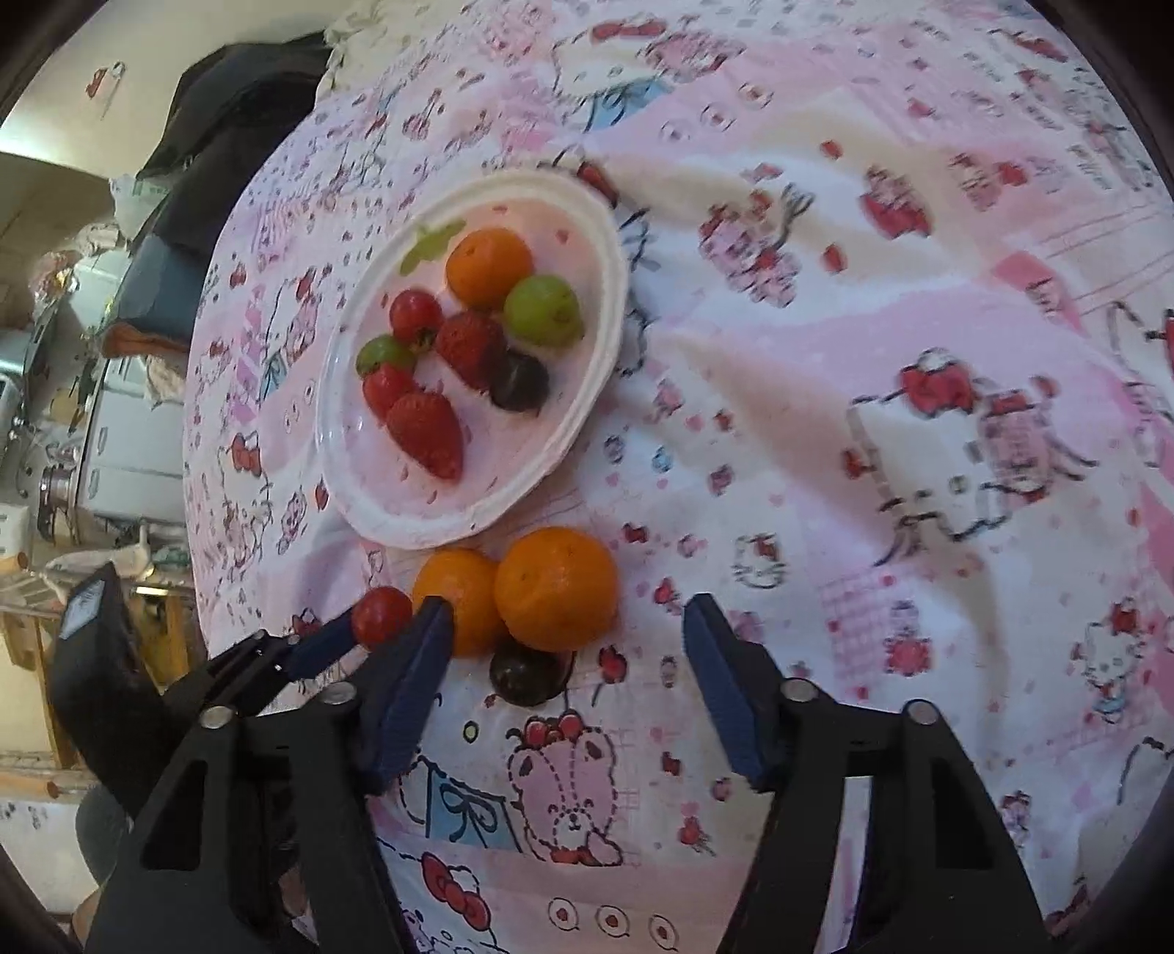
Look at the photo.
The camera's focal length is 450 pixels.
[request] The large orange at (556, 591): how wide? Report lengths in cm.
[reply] I'd put it at 4.2cm.
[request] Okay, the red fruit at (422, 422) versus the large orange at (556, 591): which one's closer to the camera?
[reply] the large orange
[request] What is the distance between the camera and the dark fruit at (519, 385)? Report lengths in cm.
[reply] It's about 17.8cm away.
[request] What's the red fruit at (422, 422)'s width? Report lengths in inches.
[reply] Looks like 1.1in.
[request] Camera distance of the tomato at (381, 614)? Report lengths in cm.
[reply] Roughly 18.2cm from the viewpoint.
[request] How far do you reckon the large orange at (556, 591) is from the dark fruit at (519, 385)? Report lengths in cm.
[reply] It's about 8.5cm.
